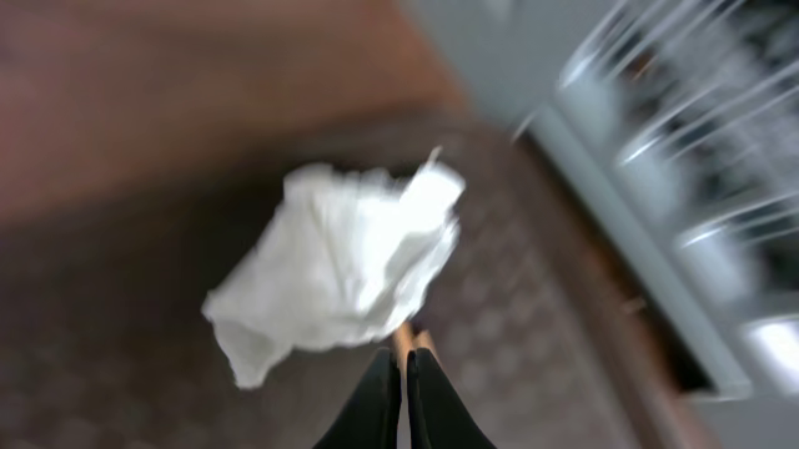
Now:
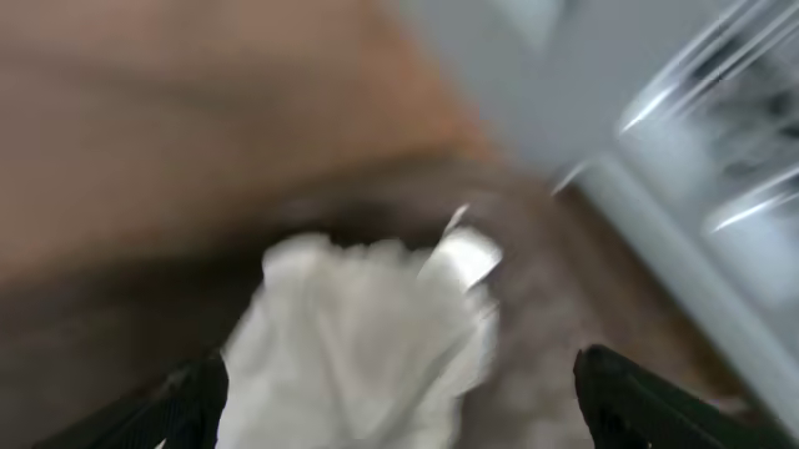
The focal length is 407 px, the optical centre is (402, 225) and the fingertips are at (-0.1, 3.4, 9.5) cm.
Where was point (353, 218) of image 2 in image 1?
[352, 153]
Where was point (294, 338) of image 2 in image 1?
[308, 240]
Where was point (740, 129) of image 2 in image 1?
[636, 84]
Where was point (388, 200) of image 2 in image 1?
[380, 140]
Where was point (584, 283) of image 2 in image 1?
[529, 211]
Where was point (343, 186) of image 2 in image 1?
[344, 129]
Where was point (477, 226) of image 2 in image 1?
[448, 163]
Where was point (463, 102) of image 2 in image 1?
[443, 65]
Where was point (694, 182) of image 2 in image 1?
[607, 128]
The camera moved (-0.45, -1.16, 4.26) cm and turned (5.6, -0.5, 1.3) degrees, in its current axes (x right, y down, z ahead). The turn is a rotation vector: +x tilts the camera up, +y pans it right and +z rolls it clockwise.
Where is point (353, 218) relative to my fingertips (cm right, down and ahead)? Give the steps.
Match in image 1: (352, 153)
Lens distortion: small
With the camera's turn undone = (352, 153) rotated by (-5.6, 0.5, -1.3) degrees = (355, 195)
Shift in y = 195 − 218 = -23 px
Pixels from centre = 195 − 225 = -30 px
Depth = (focal length × move down − pixels from centre × move ahead) ÷ shift = (407 × (-1.16) − (-30) × 4.26) ÷ (-23) = (-472.12 − (-127.8)) ÷ (-23) = -344.32 ÷ (-23) = 15.0 cm
Right of the camera = (x − centre x) × depth ÷ focal length = (353 − 402) × 15.0 ÷ 407 = -1.8 cm
Down from the camera = (y − centre y) × depth ÷ focal length = (218 − 225) × 15.0 ÷ 407 = -0.3 cm
Offset = (right, down, depth) − fingertips = (-1.8, -0.3, 15.0) − (-0.1, 3.4, 9.5) = (-1.7, -3.7, 5.5) cm
Is that point where the fingertips would close? no
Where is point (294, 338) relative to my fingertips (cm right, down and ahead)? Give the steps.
Match in image 1: (308, 240)
Lens distortion: small
With the camera's turn undone = (308, 240) rotated by (-5.6, 0.5, -1.3) degrees = (312, 282)
Shift in y = 282 − 338 = -56 px
Pixels from centre = 282 − 225 = 57 px
Depth = (focal length × move down − pixels from centre × move ahead) ÷ shift = (407 × (-1.16) − 57 × 4.26) ÷ (-56) = (-472.12 − 242.82) ÷ (-56) = -714.94 ÷ (-56) = 12.8 cm
Right of the camera = (x − centre x) × depth ÷ focal length = (294 − 402) × 12.8 ÷ 407 = -3.4 cm
Down from the camera = (y − centre y) × depth ÷ focal length = (338 − 225) × 12.8 ÷ 407 = 3.6 cm
Offset = (right, down, depth) − fingertips = (-3.4, 3.6, 12.8) − (-0.1, 3.4, 9.5) = (-3.3, 0.2, 3.3) cm
Is that point where the fingertips would close? no
